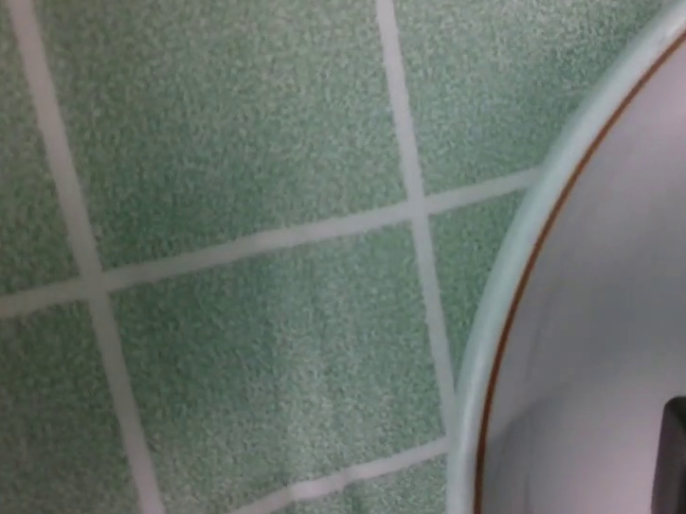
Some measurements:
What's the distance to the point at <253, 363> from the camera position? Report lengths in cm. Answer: about 12.2 cm
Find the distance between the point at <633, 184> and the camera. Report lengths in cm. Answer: about 12.3 cm
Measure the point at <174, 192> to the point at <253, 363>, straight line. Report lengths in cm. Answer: about 2.7 cm
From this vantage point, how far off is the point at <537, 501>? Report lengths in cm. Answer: about 13.2 cm
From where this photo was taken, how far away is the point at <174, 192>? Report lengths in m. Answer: about 0.113 m
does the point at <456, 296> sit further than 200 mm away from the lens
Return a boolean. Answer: false
